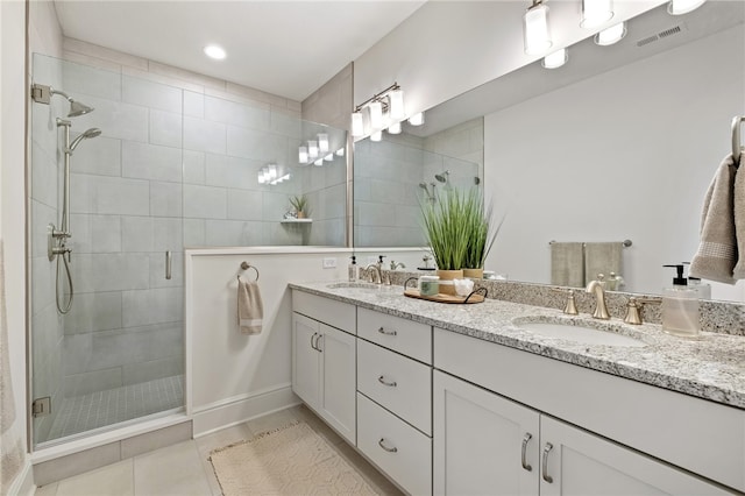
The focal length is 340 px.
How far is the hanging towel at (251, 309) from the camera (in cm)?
210.0
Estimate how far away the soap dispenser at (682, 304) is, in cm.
102.4
